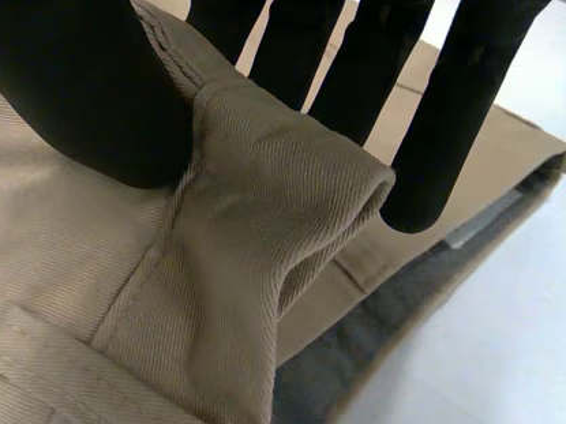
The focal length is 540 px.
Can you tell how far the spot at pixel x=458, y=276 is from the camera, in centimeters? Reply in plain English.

The spot at pixel x=458, y=276 is at a depth of 24.0 cm.

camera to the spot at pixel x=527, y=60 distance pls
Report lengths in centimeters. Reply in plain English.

From where the picture was taken, the spot at pixel x=527, y=60 is about 42.6 cm away.

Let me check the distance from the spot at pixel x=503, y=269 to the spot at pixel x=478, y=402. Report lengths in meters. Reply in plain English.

As the crow flies, the spot at pixel x=503, y=269 to the spot at pixel x=478, y=402 is 0.070 m.

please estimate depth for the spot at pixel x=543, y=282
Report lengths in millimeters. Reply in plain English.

Looking through the camera, the spot at pixel x=543, y=282 is about 252 mm away.

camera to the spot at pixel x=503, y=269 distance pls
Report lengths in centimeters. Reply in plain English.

The spot at pixel x=503, y=269 lies at roughly 25.0 cm from the camera.

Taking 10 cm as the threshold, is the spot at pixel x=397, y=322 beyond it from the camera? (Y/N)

Y

